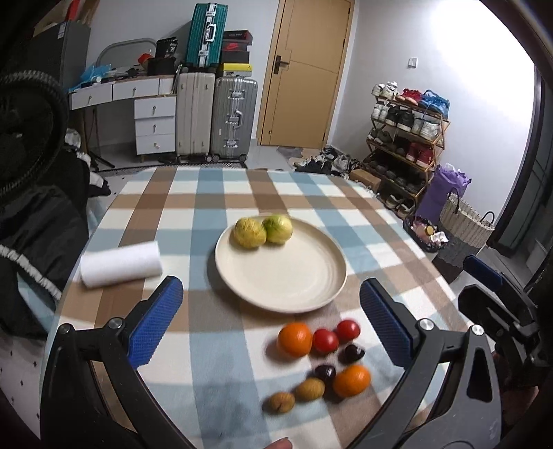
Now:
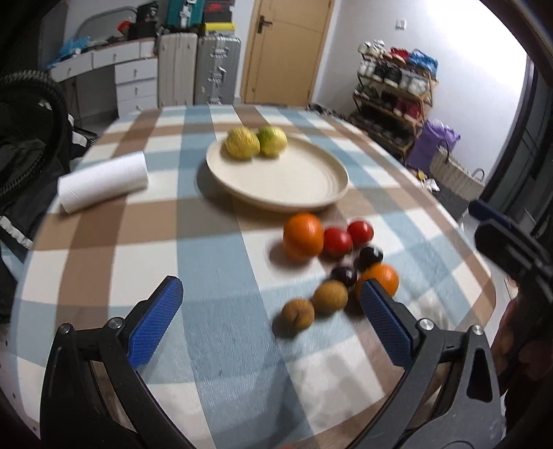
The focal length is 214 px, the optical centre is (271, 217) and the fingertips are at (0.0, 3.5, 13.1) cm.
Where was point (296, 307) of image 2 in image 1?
[280, 399]
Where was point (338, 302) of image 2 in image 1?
[315, 395]
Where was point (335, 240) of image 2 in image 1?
[322, 341]
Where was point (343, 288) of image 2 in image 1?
[321, 385]
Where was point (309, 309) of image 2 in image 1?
[290, 400]
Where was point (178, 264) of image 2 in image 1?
[190, 354]
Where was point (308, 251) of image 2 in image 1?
[297, 354]
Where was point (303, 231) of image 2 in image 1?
[293, 340]
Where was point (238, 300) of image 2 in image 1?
[237, 386]
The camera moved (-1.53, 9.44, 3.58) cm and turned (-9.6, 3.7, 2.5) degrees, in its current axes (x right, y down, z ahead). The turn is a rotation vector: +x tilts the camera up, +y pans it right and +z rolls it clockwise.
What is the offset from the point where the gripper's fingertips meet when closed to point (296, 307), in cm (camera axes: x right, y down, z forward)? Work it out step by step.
In image 1: (280, 399)
Lens distortion: too large to triangulate
Estimated depth ≈ 16.4 cm
Right of the camera ≈ 2.1 cm
Down from the camera ≈ 7.4 cm
From the fingertips = (right, down, depth) − fingertips = (2.1, 7.4, 16.4) − (0.0, 3.5, 13.1) = (2.1, 3.9, 3.3) cm
Would closing now pinch that exact spot? no
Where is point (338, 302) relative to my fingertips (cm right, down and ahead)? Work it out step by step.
In image 1: (315, 395)
Lens distortion: too large to triangulate
Estimated depth ≈ 17.8 cm
Right of the camera ≈ 6.2 cm
Down from the camera ≈ 7.8 cm
From the fingertips = (right, down, depth) − fingertips = (6.2, 7.8, 17.8) − (0.0, 3.5, 13.1) = (6.2, 4.3, 4.7) cm
Would closing now pinch that exact spot? no
